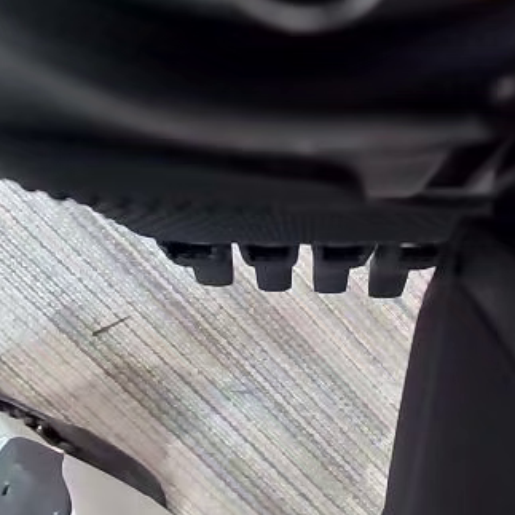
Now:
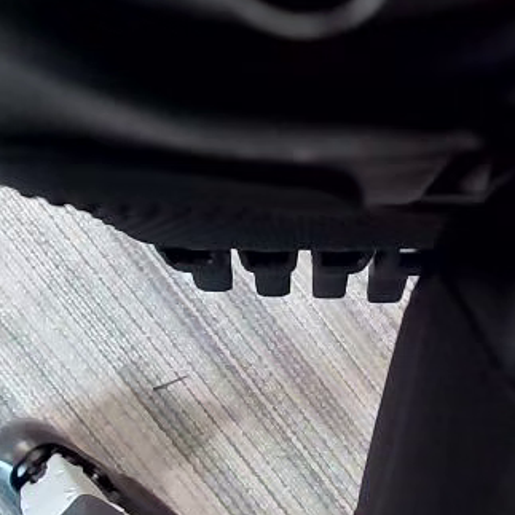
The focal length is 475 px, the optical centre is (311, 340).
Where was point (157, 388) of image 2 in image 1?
[96, 332]
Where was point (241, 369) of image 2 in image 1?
[188, 304]
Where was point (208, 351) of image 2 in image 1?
[148, 288]
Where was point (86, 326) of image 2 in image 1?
[6, 271]
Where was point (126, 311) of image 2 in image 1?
[49, 251]
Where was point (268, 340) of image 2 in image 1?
hidden
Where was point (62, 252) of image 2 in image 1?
out of view
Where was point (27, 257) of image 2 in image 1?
out of view
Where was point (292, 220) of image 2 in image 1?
on the gripper
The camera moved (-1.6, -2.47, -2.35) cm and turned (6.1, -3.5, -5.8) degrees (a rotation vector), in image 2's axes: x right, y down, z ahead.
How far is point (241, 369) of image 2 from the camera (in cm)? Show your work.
In image 1: (188, 304)
Lens distortion: small
With the camera's turn undone = (188, 304) rotated by (-6.1, 3.5, 5.8) degrees = (221, 344)
Parallax in y = 344 - 369 = -25 px
Pixels from centre = 344 - 340 = 4 px
Depth = (focal length * move down - pixels from centre * move ahead) / parallax = (475 * (-2.47) - 4 * (-2.35)) / (-25) = (-1173.25 - (-9.4)) / (-25) = -1163.85 / (-25) = 46.6 cm
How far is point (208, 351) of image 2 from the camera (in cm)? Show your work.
In image 1: (148, 288)
Lens distortion: small
With the camera's turn undone = (148, 288) rotated by (-6.1, 3.5, 5.8) degrees = (184, 325)
Parallax in y = 325 - 351 = -26 px
Pixels from centre = 325 - 340 = -15 px
Depth = (focal length * move down - pixels from centre * move ahead) / parallax = (475 * (-2.47) - (-15) * (-2.35)) / (-26) = (-1173.25 - 35.25) / (-26) = -1208.5 / (-26) = 46.5 cm
